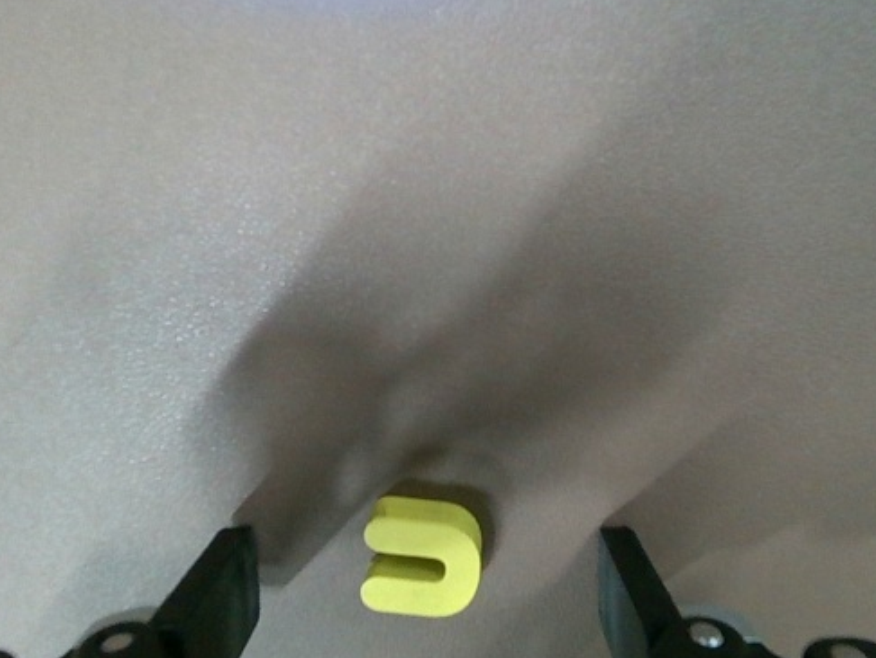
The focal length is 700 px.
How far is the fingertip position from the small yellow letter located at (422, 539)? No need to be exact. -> 1 inch
